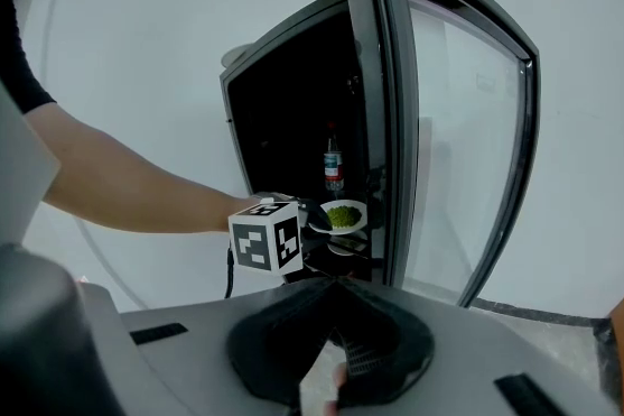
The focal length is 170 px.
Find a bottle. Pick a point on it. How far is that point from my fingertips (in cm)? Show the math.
Where the fingertips would meet: pixel (326, 275), depth ≈ 10.7 cm
Bottle: pixel (332, 157), depth ≈ 52.2 cm
Forward = object depth - fingertip depth = 52.2 - 10.7 = 41.5 cm
Right of the fingertips ≈ -0.7 cm
Down from the fingertips ≈ -17.2 cm
Straight-line distance = √(forward² + right² + down²) = √(41.5² + (-0.7)² + (-17.2)²) = 44.9 cm
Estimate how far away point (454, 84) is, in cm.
31.7
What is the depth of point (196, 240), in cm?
51.6
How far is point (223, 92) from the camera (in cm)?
30.0
